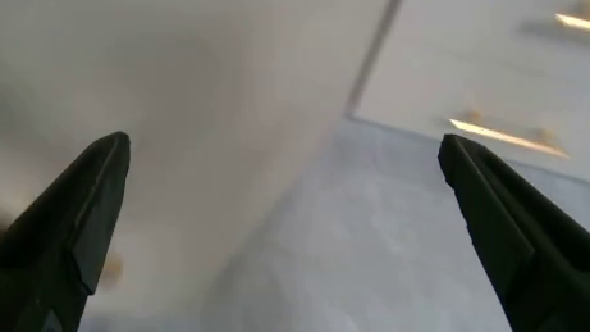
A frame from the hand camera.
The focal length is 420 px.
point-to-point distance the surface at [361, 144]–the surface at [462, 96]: 25 centimetres.
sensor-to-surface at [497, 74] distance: 55 centimetres.
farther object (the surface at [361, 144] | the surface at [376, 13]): The surface at [361, 144].
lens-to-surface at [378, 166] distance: 82 centimetres.
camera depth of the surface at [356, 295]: 72 centimetres.
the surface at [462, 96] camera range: 61 centimetres.
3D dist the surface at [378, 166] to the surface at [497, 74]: 31 centimetres.
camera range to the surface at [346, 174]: 81 centimetres.
